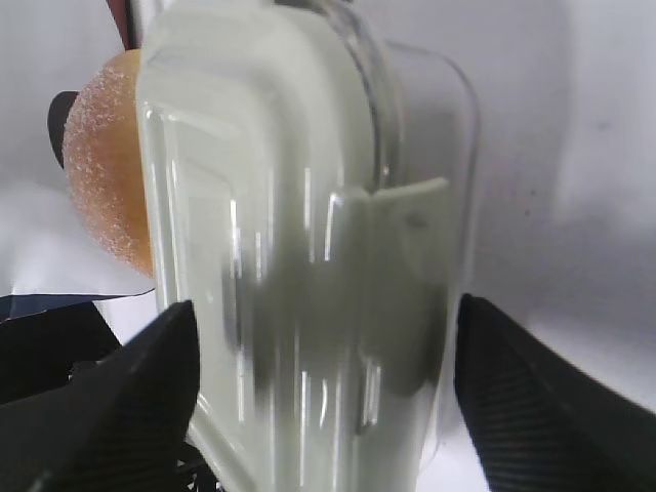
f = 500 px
the spot at 481,86 depth (from camera) - 12 cm
the spot at 546,177 z distance from camera - 12 cm
d(the spot at 641,395, the spot at 177,62) - 13 cm
